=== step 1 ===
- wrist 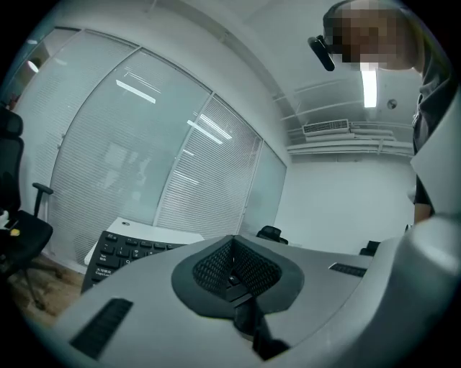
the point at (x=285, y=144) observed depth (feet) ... 7
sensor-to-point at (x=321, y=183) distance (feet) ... 6
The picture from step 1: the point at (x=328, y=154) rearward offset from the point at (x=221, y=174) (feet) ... 2
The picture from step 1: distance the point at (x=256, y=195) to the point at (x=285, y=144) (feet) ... 5
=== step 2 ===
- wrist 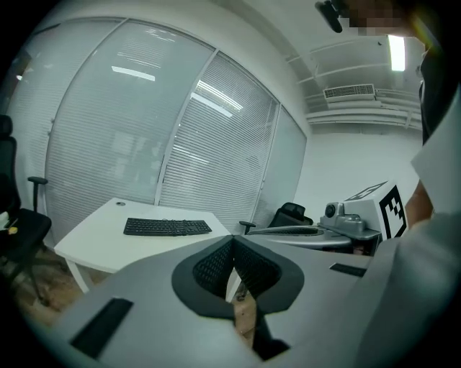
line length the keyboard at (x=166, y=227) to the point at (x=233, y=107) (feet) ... 4
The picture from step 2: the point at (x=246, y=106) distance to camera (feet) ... 3
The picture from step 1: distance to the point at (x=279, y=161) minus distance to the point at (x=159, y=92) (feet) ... 4
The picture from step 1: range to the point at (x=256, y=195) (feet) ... 5
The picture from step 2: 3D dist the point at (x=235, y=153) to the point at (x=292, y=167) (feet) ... 4
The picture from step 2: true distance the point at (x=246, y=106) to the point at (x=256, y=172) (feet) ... 2
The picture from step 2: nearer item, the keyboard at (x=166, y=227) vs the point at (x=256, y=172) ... keyboard at (x=166, y=227)
